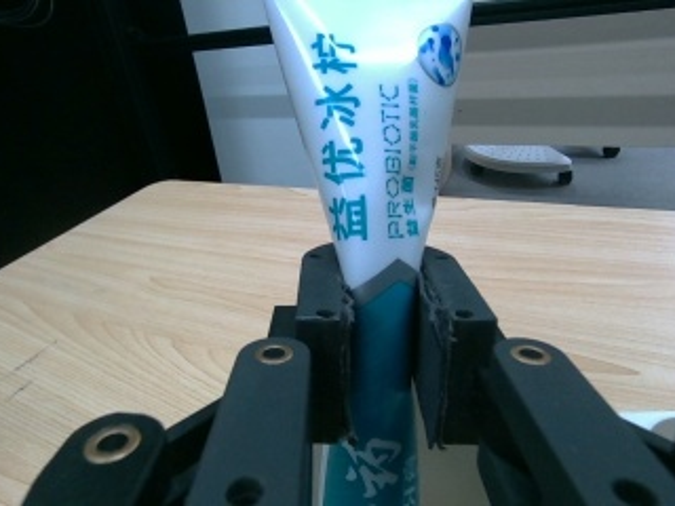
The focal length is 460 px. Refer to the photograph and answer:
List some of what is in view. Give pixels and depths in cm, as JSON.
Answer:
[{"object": "white toothpaste tube", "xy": [384, 159], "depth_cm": 8.1}]

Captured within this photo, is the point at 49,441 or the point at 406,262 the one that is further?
the point at 49,441

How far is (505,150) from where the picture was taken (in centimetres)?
182.8

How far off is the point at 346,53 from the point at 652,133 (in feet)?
4.517

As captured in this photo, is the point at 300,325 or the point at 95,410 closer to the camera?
the point at 300,325

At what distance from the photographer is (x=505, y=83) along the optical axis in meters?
1.240

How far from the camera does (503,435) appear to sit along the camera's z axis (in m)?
0.068

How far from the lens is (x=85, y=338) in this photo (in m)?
0.308

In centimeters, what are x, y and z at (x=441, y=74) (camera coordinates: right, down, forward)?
(1.8, -3.1, 8.0)

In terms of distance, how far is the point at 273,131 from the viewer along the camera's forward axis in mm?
1567

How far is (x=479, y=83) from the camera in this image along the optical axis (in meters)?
1.267

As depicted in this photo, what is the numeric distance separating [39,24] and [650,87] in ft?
5.151

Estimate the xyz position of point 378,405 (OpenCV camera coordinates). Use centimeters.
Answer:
(0.8, 2.9, 8.6)

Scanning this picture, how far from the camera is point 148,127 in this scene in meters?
1.370

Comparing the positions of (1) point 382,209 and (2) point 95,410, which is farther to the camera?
(2) point 95,410

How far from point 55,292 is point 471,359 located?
38.3 cm

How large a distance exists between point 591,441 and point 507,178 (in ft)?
6.514

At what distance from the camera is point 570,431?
54 millimetres
